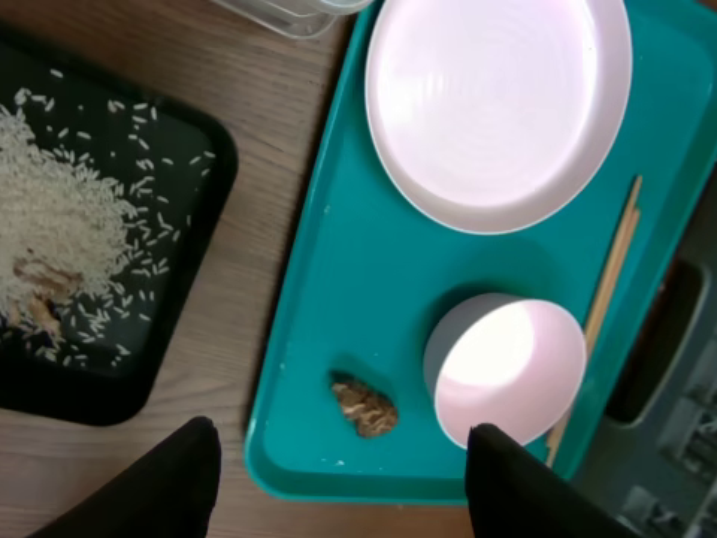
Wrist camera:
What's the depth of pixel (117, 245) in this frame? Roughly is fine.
28 cm, roughly.
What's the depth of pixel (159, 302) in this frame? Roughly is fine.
29 cm, roughly.
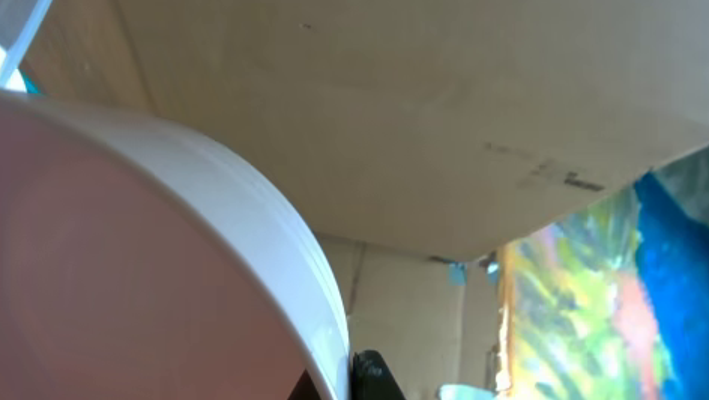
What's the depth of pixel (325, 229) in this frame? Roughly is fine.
123 cm, roughly.
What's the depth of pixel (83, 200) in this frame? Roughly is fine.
11 cm, roughly.
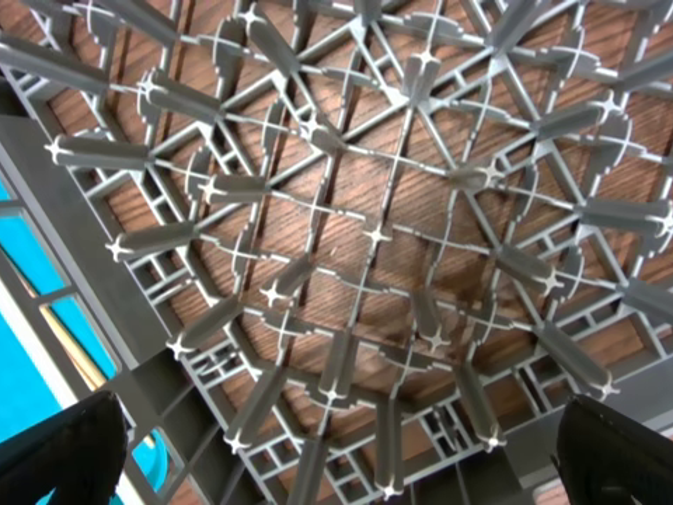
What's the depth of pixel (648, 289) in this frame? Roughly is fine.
24 cm, roughly.
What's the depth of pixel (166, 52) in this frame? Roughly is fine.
27 cm, roughly.
